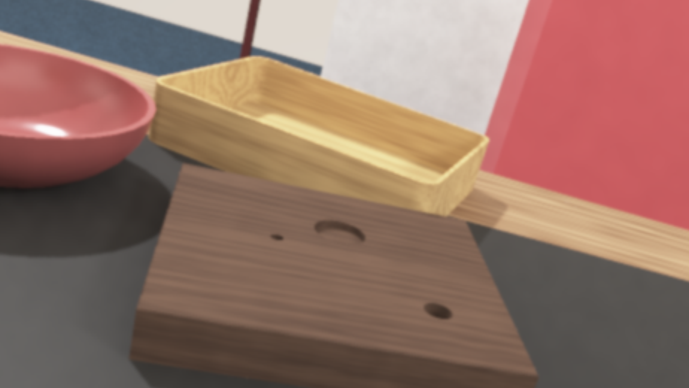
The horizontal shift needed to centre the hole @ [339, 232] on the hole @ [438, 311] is 0.063 metres.
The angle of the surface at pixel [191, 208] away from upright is 90°.
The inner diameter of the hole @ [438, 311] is 0.011 metres.
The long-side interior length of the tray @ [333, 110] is 0.154 metres.
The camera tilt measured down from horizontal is 21°.
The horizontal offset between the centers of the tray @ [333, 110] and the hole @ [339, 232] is 0.132 metres.
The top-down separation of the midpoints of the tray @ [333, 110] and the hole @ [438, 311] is 0.188 metres.
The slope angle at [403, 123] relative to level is 90°.
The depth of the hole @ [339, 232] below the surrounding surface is 0.003 metres.
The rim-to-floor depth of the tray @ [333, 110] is 0.029 metres.
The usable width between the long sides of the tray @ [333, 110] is 0.115 metres.
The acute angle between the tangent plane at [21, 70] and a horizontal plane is 67°.
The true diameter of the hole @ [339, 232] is 0.022 metres.
